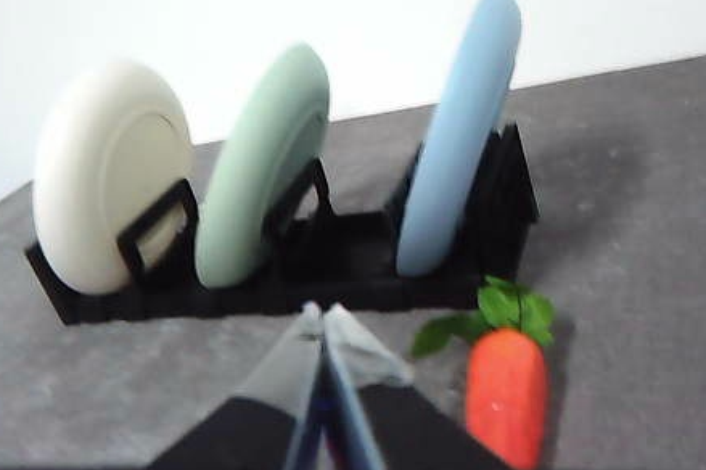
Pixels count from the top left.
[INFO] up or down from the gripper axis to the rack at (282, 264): down
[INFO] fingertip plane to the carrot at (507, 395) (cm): 18
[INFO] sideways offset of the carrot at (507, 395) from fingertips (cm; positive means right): 9
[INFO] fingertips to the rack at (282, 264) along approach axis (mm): 371
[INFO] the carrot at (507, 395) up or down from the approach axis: down
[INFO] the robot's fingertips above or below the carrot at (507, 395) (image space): above
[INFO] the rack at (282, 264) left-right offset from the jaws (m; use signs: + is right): -0.03
